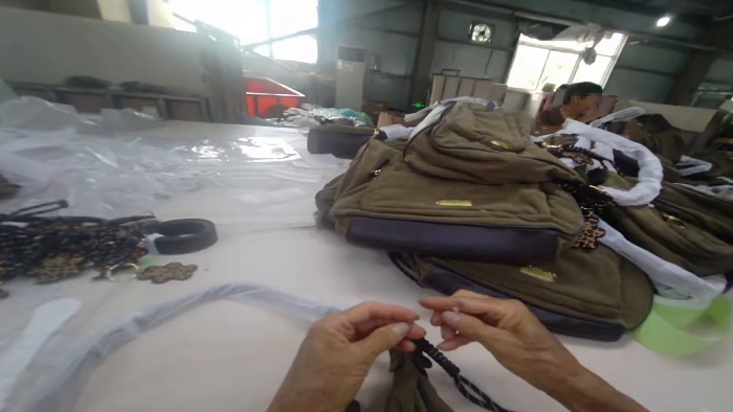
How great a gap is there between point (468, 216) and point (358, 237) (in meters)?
0.142

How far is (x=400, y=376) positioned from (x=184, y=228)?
45.8cm

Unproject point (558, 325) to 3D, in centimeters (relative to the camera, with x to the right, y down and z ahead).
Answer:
(22.9, 19.0, 35.7)

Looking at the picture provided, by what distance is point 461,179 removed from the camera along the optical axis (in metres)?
0.431

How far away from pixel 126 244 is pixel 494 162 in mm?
521

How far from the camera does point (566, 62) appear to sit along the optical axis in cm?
722.9

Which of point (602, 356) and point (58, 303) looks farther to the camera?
point (58, 303)

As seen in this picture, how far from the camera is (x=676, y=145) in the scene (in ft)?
3.344

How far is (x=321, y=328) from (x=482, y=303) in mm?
134

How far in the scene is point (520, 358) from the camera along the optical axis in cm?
23.2

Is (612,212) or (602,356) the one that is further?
(612,212)

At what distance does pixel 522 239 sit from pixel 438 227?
101 mm

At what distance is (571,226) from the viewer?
1.192 ft

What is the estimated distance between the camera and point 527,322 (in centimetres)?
24.4

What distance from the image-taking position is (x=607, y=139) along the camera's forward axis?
0.537m

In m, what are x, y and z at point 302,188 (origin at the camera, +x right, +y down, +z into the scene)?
(-0.151, -0.056, 0.838)

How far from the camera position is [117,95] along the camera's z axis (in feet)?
7.261

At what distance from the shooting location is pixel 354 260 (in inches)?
21.26

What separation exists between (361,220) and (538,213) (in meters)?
0.218

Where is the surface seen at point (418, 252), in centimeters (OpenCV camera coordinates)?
(6.6, 7.6, 40.1)
